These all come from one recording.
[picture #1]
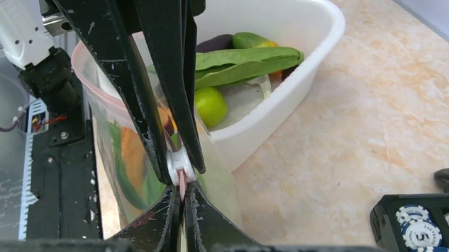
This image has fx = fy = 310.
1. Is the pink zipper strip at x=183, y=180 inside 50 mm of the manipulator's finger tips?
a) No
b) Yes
b)
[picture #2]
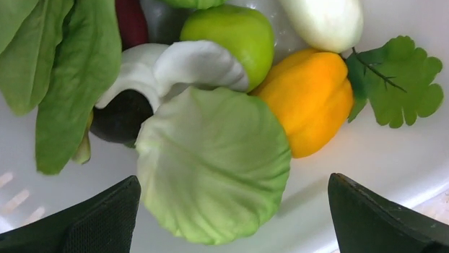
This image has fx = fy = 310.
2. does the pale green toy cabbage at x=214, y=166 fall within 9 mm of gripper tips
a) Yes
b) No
b)
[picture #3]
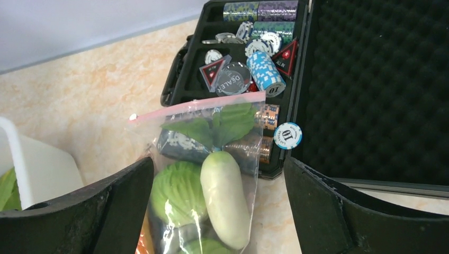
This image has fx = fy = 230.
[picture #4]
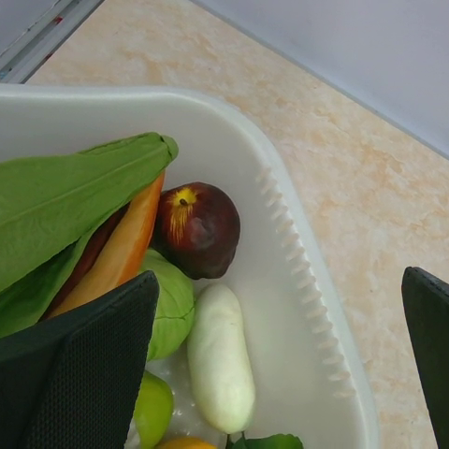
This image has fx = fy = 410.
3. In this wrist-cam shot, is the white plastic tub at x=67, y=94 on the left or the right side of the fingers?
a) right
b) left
b)
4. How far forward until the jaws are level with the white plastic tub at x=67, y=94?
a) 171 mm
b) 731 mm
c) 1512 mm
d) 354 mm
a)
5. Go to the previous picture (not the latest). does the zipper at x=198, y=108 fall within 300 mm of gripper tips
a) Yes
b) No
a)
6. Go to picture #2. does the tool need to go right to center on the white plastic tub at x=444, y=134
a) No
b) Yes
b)
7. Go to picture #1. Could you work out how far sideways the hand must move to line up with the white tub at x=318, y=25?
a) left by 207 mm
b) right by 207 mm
b)
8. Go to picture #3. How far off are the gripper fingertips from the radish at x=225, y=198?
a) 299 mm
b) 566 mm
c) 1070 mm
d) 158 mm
d)
